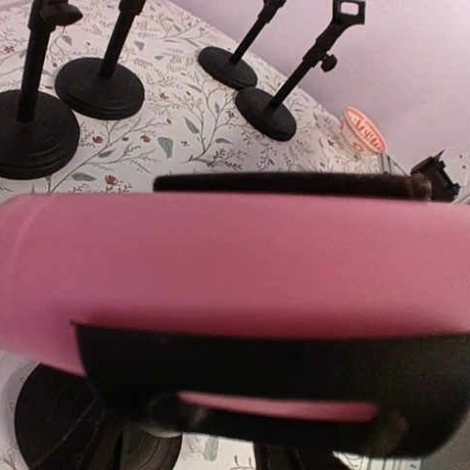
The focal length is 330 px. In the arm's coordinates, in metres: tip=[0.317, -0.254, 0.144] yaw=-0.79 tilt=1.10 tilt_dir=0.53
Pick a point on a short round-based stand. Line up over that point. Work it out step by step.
Short round-based stand: at (100, 88)
Going straight down, the gripper lands at: (99, 412)
Error right in the image ≈ -0.054 m
Error up in the image ≈ 0.315 m
Image right, in the arm's axes = (cos(yaw), sin(yaw)) = (cos(-0.79), sin(-0.79)) = (0.704, -0.710)
Image up, in the arm's axes = (-sin(yaw), cos(yaw)) = (0.710, 0.704)
Move = error right · image right + error up · image up = -0.054 · (0.704, -0.710) + 0.315 · (0.710, 0.704) = (0.186, 0.260) m
Target = tip + move = (0.317, -0.254) + (0.186, 0.260) = (0.503, 0.006) m
Length of the move = √(0.186² + 0.260²) = 0.320 m
Lined up to begin with (within 0.02 m)? 0.320 ≥ 0.02, so no
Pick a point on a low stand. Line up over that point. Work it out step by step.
Low stand: at (22, 132)
Going straight down, the gripper lands at: (99, 412)
Error right in the image ≈ -0.108 m
Error up in the image ≈ 0.212 m
Image right, in the arm's axes = (cos(yaw), sin(yaw)) = (cos(-0.79), sin(-0.79)) = (0.704, -0.710)
Image up, in the arm's axes = (-sin(yaw), cos(yaw)) = (0.710, 0.704)
Move = error right · image right + error up · image up = -0.108 · (0.704, -0.710) + 0.212 · (0.710, 0.704) = (0.074, 0.226) m
Target = tip + move = (0.317, -0.254) + (0.074, 0.226) = (0.391, -0.028) m
Length of the move = √(0.074² + 0.226²) = 0.238 m
Lined up to begin with (within 0.02 m)? 0.238 ≥ 0.02, so no
